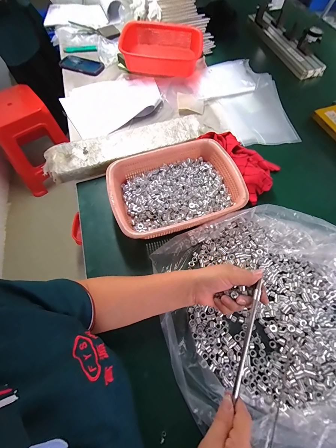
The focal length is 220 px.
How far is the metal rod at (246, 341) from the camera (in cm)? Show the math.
Edges: (260, 279), (234, 404)
Physical size ~ 20.3 cm
Size in the image = sqrt((260 - 234)**2 + (404 - 279)**2) = 128 px
Depth = focal length * physical size / size in the image = 220 * 20.3 / 128 = 34.9 cm
